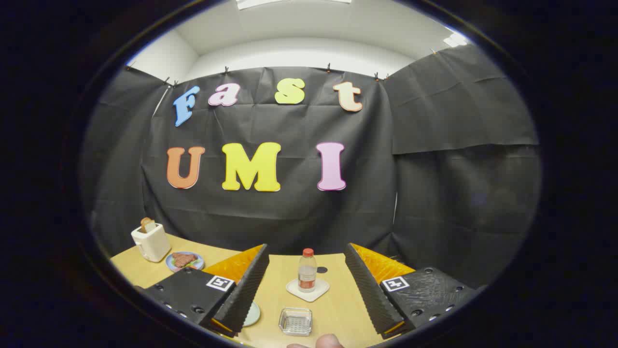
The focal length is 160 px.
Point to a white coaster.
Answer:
(312, 297)

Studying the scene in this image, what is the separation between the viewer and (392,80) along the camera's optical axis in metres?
0.91

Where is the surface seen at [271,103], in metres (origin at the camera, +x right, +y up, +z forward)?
(-0.270, 0.541, 0.874)

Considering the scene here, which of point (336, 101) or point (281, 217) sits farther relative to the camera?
point (336, 101)

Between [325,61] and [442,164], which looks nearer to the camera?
[442,164]

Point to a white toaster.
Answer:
[150, 241]

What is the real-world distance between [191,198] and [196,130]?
493 mm

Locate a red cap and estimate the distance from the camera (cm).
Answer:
(308, 253), 39.3 cm

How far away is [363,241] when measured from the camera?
90.9 cm

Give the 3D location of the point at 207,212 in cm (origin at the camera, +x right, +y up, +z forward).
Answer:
(-63.2, -24.3, 74.6)

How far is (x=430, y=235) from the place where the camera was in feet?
2.03

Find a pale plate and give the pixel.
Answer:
[253, 314]

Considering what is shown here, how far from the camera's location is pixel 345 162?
36.95 inches

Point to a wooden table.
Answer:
[338,304]

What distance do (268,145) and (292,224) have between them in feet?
1.77

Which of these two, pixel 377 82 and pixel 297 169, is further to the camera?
pixel 377 82

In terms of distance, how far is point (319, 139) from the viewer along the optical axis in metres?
0.93

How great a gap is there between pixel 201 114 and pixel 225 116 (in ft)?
0.66

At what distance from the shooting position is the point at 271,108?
87.0 centimetres

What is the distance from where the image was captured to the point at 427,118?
2.232 feet

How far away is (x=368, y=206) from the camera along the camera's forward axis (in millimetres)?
939

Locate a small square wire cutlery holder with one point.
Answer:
(295,321)

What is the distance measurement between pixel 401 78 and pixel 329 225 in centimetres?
134.6
